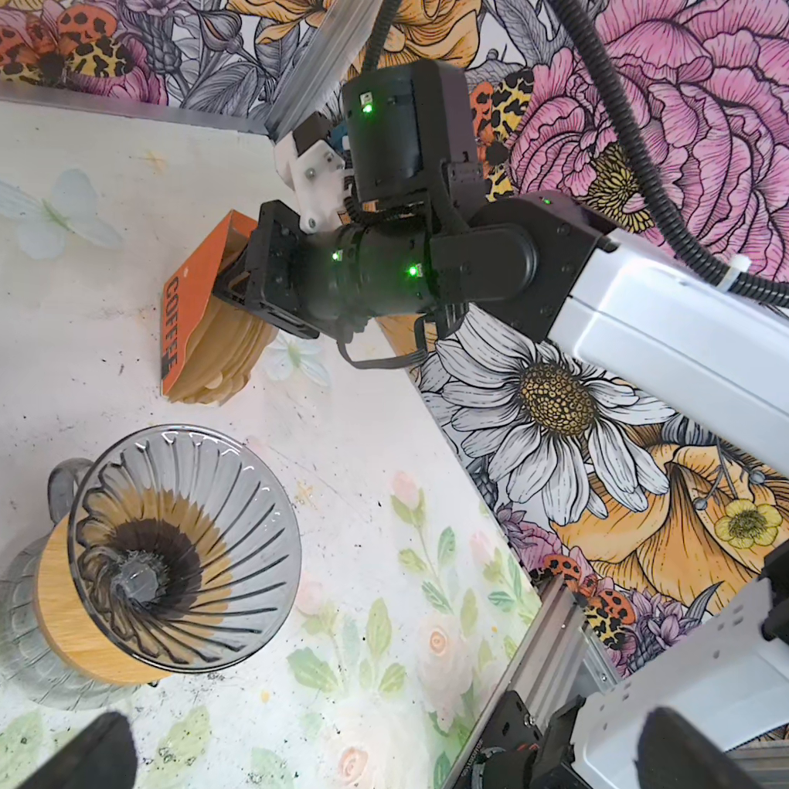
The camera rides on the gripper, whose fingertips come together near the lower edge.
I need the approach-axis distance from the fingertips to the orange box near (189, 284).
16 in
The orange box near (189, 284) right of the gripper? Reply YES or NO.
NO
